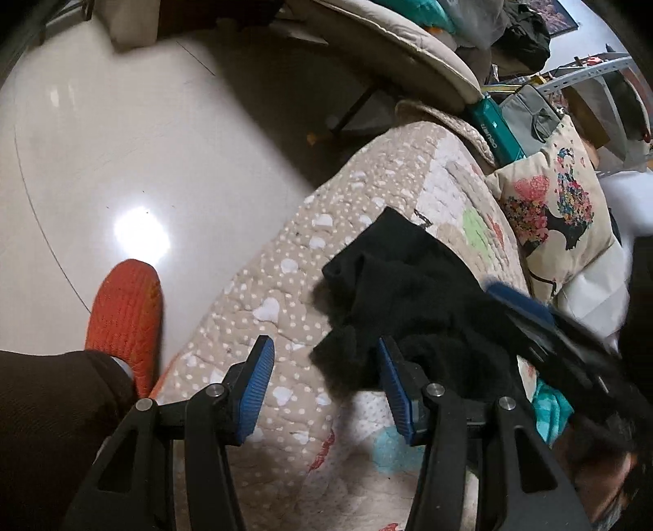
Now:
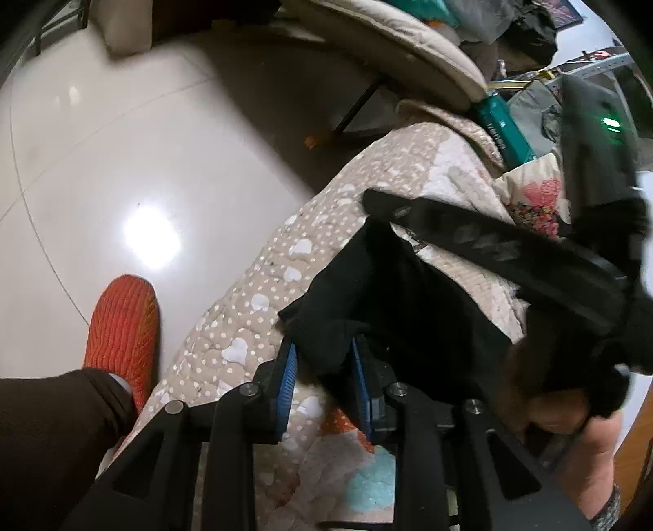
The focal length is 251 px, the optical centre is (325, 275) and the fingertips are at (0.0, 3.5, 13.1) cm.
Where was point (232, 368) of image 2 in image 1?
[264, 326]
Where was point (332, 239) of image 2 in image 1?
[350, 215]
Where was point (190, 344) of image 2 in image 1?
[218, 307]
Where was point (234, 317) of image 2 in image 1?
[264, 280]
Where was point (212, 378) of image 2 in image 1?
[243, 338]
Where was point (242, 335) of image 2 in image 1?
[273, 295]
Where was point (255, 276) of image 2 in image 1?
[282, 244]
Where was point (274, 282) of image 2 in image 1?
[300, 249]
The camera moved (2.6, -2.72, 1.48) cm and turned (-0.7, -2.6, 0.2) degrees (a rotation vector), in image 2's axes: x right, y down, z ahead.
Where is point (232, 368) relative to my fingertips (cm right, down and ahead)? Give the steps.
Same point in image 1: (264, 326)
Lens distortion: too large to triangulate
Depth ≈ 14.0 cm
Right of the camera ≈ -5.8 cm
Down from the camera ≈ 5.7 cm
Offset = (right, down, depth) − fingertips = (-5.8, 5.7, 14.0) − (0.0, 3.5, 13.1) = (-5.8, 2.2, 0.9) cm
Would the fingertips close on that exact spot? no
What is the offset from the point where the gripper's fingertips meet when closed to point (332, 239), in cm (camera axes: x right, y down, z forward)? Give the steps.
Same point in image 1: (350, 215)
Lens distortion: small
Without the rotation = (350, 215) rotated by (0.7, 2.6, -0.2) degrees = (361, 211)
Shift in x = 361 − 332 = 29 px
Pixels from centre = 361 − 325 = 36 px
Depth = (focal length × move right − pixels from centre × move ahead) / shift = (251 × 2.6 − 36 × 1.48) / 29 = (652.6 − 53.28) / 29 = 599.32 / 29 = 20.7 cm
Right of the camera = (x − centre x) × depth / focal length = (332 − 325) × 20.7 / 251 = 0.6 cm
Down from the camera = (y − centre y) × depth / focal length = (239 − 275) × 20.7 / 251 = -3.0 cm
Offset = (right, down, depth) − fingertips = (0.6, -3.0, 20.7) − (0.0, 3.5, 13.1) = (0.6, -6.5, 7.6) cm
Would the fingertips close on that exact spot? no
